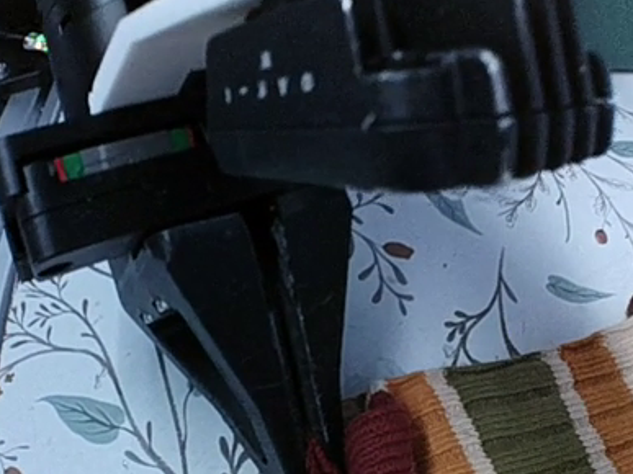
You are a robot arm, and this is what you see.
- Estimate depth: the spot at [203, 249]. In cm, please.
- Somewhere near 11.1cm.
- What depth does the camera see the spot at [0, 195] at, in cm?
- It's roughly 9.8cm from the lens.
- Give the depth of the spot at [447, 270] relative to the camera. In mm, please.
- It's roughly 199mm from the lens.
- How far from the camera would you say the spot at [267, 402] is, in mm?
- Depth: 121mm.
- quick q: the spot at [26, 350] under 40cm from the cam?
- yes
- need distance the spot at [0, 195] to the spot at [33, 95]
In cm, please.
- About 24.8cm.
